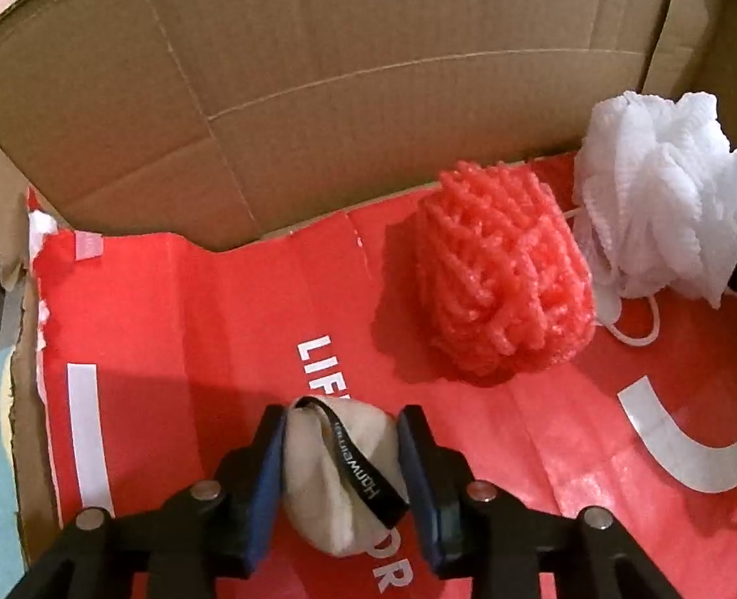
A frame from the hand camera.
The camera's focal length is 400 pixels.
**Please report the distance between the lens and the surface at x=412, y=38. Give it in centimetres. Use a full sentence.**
From the lens, the surface at x=412, y=38 is about 11.4 cm away.

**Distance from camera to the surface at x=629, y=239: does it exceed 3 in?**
yes

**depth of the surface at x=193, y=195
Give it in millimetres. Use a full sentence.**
The z-distance from the camera to the surface at x=193, y=195 is 139 mm.

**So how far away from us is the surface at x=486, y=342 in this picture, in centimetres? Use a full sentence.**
From the lens, the surface at x=486, y=342 is about 12.0 cm away.

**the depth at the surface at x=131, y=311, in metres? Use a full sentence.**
Along the camera's viewing axis, the surface at x=131, y=311 is 0.121 m out.

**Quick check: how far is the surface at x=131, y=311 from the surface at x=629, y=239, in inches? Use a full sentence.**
Going straight from the surface at x=131, y=311 to the surface at x=629, y=239 covers 7.7 in.

